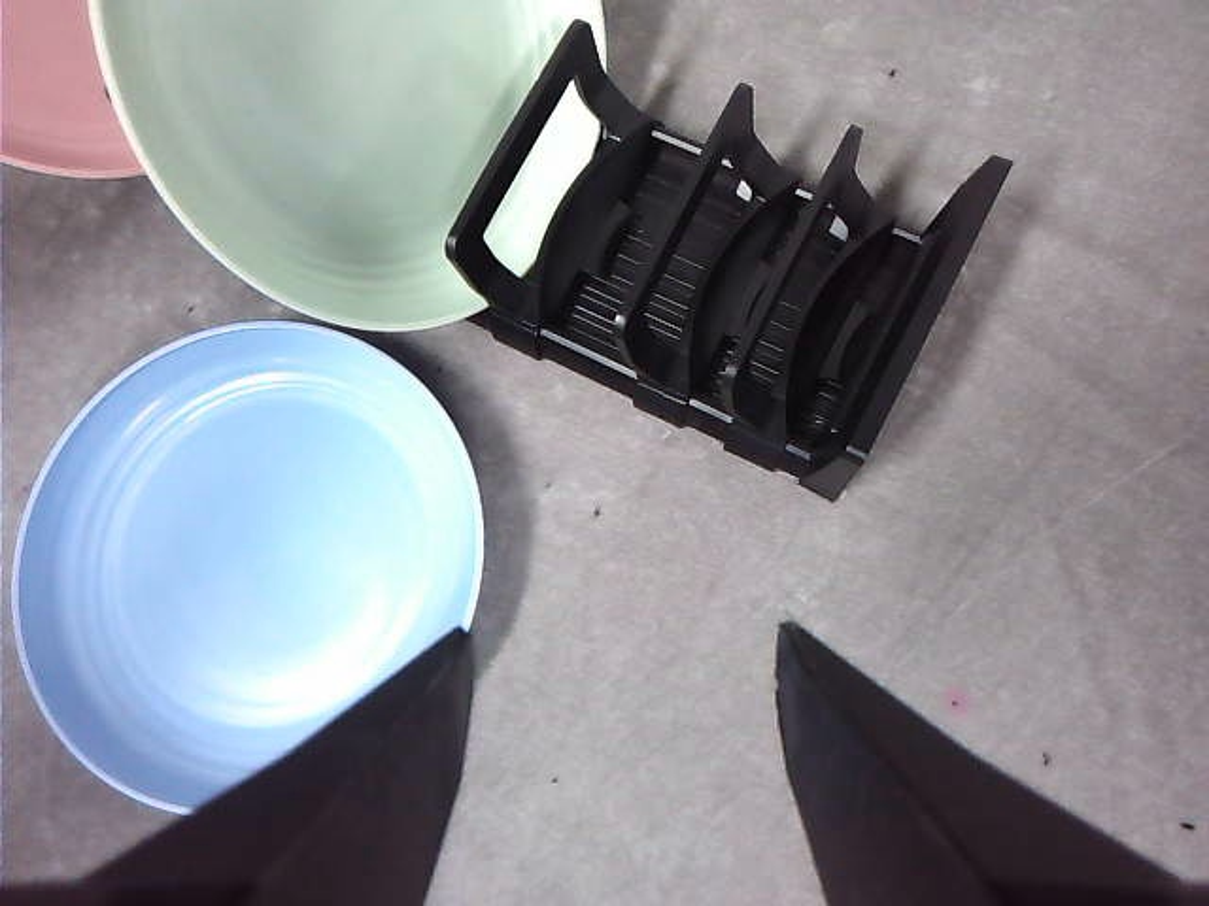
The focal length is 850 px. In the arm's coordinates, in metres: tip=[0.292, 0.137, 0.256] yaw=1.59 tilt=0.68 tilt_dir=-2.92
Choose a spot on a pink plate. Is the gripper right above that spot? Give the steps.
Pink plate: pixel (61, 127)
Going straight down, the gripper lands at: (708, 688)
Error right in the picture ≈ -0.264 m
Error up in the picture ≈ 0.225 m
Picture right, in the arm's axes = (cos(yaw), sin(yaw)) = (cos(1.59), sin(1.59)) = (-0.019, 1.000)
Picture up, in the arm's axes = (-sin(yaw), cos(yaw)) = (-1.000, -0.019)
Move = error right × picture right + error up × picture up = -0.264 × (-0.019, 1.000) + 0.225 × (-1.000, -0.019) = (-0.220, -0.268) m
New position = tip + move = (0.292, 0.137) + (-0.220, -0.268) = (0.072, -0.131) m
Distance to move = √((-0.220)² + (-0.268)²) = 0.347 m
Lined up (within 0.02 m)? 0.347 ≥ 0.02, so no
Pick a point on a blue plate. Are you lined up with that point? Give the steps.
Blue plate: pixel (250, 538)
Going straight down, the gripper lands at: (708, 688)
Error right in the picture ≈ -0.194 m
Error up in the picture ≈ 0.060 m
Picture right, in the arm's axes = (cos(yaw), sin(yaw)) = (cos(1.59), sin(1.59)) = (-0.019, 1.000)
Picture up, in the arm's axes = (-sin(yaw), cos(yaw)) = (-1.000, -0.019)
Move = error right × picture right + error up × picture up = -0.194 × (-0.019, 1.000) + 0.060 × (-1.000, -0.019) = (-0.056, -0.195) m
New position = tip + move = (0.292, 0.137) + (-0.056, -0.195) = (0.236, -0.058) m
Distance to move = √((-0.056)² + (-0.195)²) = 0.203 m
Lined up (within 0.02 m)? 0.203 ≥ 0.02, so no
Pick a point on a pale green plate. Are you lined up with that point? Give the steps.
Pale green plate: pixel (316, 136)
Going straight down, the gripper lands at: (708, 688)
Error right in the picture ≈ -0.138 m
Error up in the picture ≈ 0.197 m
Picture right, in the arm's axes = (cos(yaw), sin(yaw)) = (cos(1.59), sin(1.59)) = (-0.019, 1.000)
Picture up, in the arm's axes = (-sin(yaw), cos(yaw)) = (-1.000, -0.019)
Move = error right × picture right + error up × picture up = -0.138 × (-0.019, 1.000) + 0.197 × (-1.000, -0.019) = (-0.194, -0.142) m
New position = tip + move = (0.292, 0.137) + (-0.194, -0.142) = (0.098, -0.005) m
Distance to move = √((-0.194)² + (-0.142)²) = 0.240 m
Lined up (within 0.02 m)? 0.240 ≥ 0.02, so no
